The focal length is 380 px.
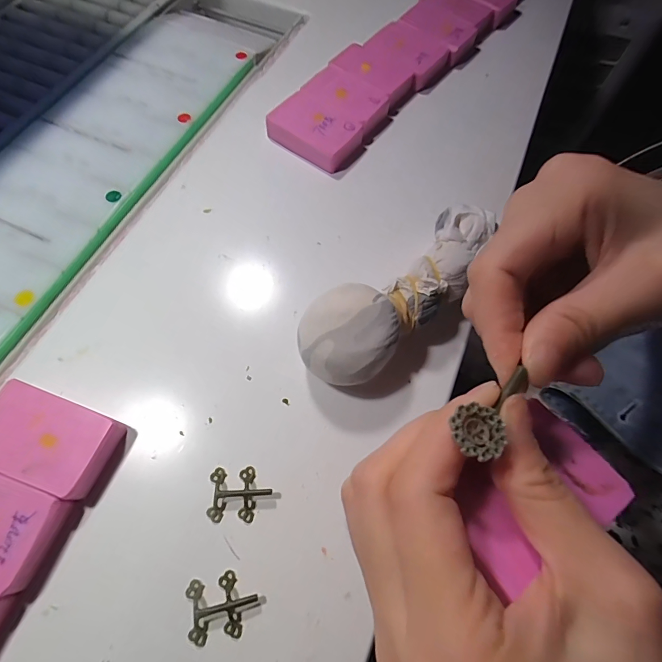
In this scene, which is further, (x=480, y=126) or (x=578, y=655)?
(x=480, y=126)

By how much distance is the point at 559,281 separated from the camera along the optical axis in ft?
0.509

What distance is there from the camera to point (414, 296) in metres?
0.231

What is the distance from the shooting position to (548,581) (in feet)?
0.318

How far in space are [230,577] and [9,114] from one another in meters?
0.401

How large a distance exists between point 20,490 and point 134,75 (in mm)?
344

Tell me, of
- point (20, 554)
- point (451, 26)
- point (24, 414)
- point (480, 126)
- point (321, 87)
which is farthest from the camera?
point (480, 126)

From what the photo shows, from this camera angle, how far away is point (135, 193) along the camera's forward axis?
29.2 centimetres

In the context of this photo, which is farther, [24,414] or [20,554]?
[24,414]

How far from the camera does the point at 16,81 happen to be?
0.342 metres

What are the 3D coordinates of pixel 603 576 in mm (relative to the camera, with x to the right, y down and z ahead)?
(65, 59, 92)

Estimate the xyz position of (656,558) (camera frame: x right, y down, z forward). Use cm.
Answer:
(21.8, 15.2, 25.7)

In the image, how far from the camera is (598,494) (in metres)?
0.128

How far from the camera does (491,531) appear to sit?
110 mm

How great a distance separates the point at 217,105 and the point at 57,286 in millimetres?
207

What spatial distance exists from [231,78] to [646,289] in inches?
14.58

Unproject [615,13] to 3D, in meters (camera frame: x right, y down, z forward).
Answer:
(0.406, -0.454, 0.548)

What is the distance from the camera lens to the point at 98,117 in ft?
1.044

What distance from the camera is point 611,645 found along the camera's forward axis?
0.088 meters

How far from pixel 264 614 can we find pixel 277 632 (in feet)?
0.034

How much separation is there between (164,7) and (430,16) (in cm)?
27.7

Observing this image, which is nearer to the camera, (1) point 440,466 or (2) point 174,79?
(1) point 440,466

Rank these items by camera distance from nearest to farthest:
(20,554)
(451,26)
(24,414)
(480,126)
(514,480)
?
(514,480) → (20,554) → (24,414) → (451,26) → (480,126)
